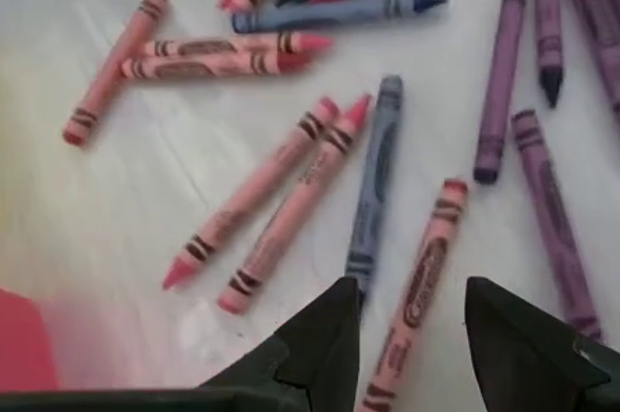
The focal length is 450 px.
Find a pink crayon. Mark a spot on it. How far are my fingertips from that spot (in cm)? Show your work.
Where the fingertips would meet: pixel (412, 300), depth ≈ 11.0 cm
Pink crayon: pixel (293, 212), depth ≈ 15.9 cm
Forward = object depth - fingertip depth = 15.9 - 11.0 = 4.9 cm
Right of the fingertips ≈ -3.7 cm
Down from the fingertips ≈ -2.2 cm
Total distance = √(forward² + right² + down²) = √(4.9² + (-3.7)² + (-2.2)²) = 6.5 cm
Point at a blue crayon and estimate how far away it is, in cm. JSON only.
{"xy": [376, 7], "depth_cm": 18.4}
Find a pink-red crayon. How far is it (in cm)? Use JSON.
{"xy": [82, 121], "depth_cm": 20.7}
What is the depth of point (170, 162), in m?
0.190
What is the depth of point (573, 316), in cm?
12.8
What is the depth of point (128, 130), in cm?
20.2
